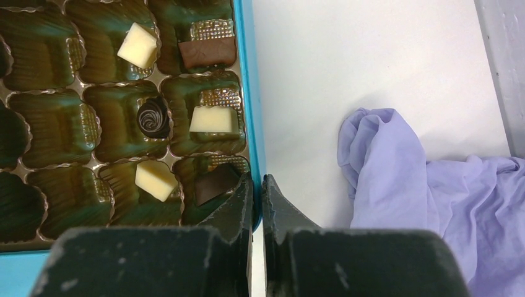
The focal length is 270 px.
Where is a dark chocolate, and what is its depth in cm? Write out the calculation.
Location: (215, 182)
Edge pixels: (195, 194), (236, 171)
Size in pixels = sqrt((236 - 195)^2 + (194 - 171)^2) = 47 px
True size ≈ 2.8 cm
Depth = focal length * true size / size in pixels = 270 * 2.8 / 47 = 16.1 cm
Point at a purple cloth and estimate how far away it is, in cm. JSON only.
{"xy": [458, 199], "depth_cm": 24.3}
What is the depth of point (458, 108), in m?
0.325
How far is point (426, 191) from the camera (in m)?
0.212
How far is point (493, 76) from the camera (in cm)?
34.4
